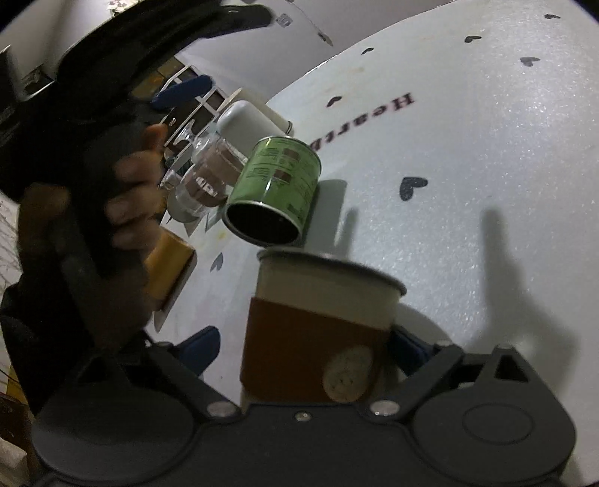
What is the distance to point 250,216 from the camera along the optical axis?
25.1 centimetres

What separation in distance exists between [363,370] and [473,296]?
0.076m

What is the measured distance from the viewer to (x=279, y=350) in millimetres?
107

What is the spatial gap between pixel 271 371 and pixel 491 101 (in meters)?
0.268

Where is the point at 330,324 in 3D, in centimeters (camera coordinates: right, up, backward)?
(1.0, -2.6, -10.8)

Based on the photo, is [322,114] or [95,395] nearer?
[95,395]

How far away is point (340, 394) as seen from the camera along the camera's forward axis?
0.107m

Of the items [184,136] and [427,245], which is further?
[184,136]

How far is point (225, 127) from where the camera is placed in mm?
325

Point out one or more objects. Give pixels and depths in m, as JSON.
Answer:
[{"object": "green can", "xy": [277, 187], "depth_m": 0.224}, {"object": "brown sleeve", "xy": [206, 175], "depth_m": 0.388}, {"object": "bamboo cup", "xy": [169, 262], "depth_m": 0.386}, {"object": "white upside-down cup", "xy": [242, 116], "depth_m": 0.317}]

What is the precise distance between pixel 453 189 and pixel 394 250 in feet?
0.205

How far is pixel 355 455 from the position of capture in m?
0.042

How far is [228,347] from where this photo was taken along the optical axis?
0.253 meters

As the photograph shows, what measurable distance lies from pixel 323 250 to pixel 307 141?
194 millimetres

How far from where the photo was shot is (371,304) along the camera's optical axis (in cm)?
11.1

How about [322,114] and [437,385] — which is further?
[322,114]

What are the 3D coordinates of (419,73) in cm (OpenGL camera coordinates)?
(13.9, 22.7, -26.4)

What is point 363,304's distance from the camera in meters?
0.110
